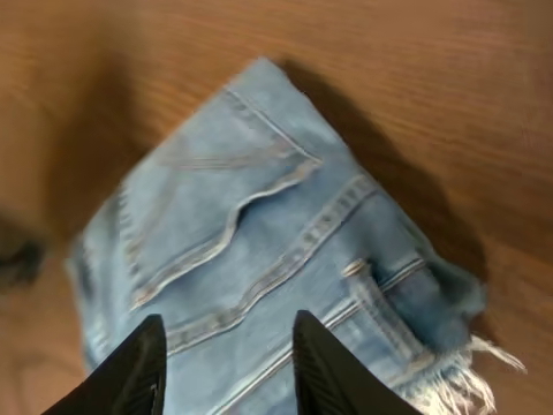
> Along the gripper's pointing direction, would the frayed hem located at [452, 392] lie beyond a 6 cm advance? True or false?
True.
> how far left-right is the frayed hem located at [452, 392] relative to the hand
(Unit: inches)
4.9 right
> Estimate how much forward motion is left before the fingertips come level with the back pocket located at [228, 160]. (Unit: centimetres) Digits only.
16.3
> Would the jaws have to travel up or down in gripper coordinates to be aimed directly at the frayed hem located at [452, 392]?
down
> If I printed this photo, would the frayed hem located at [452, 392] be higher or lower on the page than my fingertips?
Lower.
